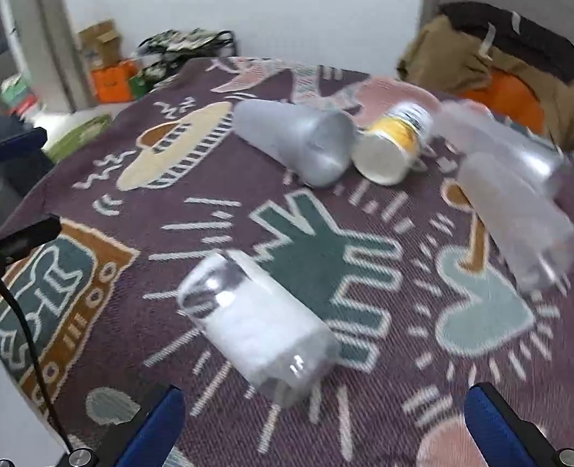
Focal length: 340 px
<question>Check: the white sleeve near (259, 324) nearer than 6 inches to camera? Reply YES or NO.</question>
<answer>NO</answer>
<question>Is point (206, 19) nearer to the camera than point (364, 141), or the other way round?</question>
<answer>point (364, 141)</answer>
<question>Tell me how far into the scene point (219, 299) sits, measured from the camera.</question>
<answer>roughly 8.2 inches</answer>
